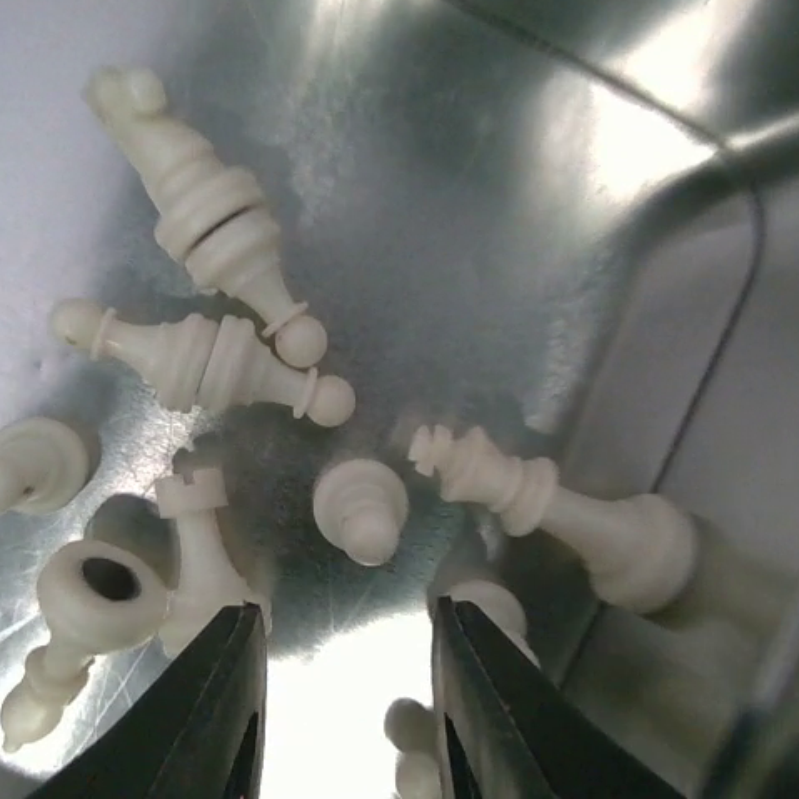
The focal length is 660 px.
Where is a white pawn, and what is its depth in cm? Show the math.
Position in the image: (216, 227)
Edges: (135, 68), (282, 360)
Span in the image = √((282 − 135)² + (360 − 68)²) = 327 px
True span ≈ 4.8 cm
Distance = focal length × true span ÷ span in the image = 660 × 4.8 ÷ 327 = 9.7 cm
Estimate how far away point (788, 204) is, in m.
0.111
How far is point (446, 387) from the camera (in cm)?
11.5
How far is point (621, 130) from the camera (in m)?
0.114
